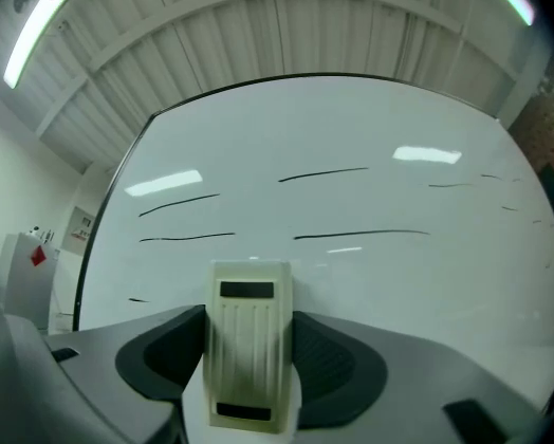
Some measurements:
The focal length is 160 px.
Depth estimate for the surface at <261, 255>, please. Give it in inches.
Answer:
5.0 inches
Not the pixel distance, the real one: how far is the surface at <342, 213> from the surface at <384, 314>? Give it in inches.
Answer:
3.5 inches
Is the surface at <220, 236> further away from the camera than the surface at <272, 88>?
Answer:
No
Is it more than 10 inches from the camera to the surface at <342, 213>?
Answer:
No
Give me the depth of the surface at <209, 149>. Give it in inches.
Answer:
7.6 inches
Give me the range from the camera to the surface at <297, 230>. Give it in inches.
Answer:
5.3 inches
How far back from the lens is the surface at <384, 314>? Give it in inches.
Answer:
3.9 inches
